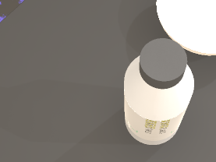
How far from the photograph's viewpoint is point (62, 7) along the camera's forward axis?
41.0 cm

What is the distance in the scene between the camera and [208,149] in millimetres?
347

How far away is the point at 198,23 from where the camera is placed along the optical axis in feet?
1.29

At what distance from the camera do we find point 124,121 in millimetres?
361

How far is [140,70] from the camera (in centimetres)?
25.6
